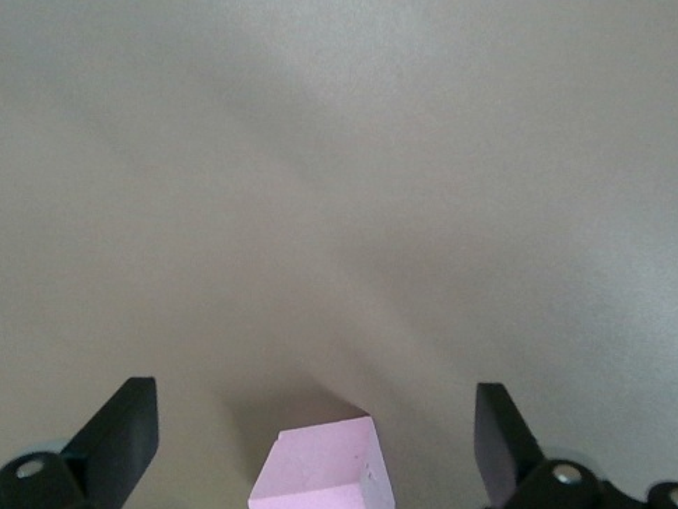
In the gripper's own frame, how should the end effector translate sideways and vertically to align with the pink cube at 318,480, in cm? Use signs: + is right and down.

(-0.7, 9.0)

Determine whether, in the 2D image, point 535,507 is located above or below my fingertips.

below

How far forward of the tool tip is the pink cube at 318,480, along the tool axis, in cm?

10.9

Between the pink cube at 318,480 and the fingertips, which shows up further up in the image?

the fingertips

